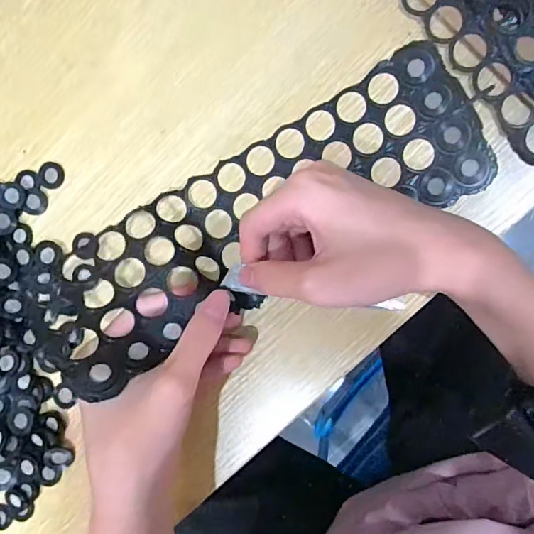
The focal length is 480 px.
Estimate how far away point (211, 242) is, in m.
0.265
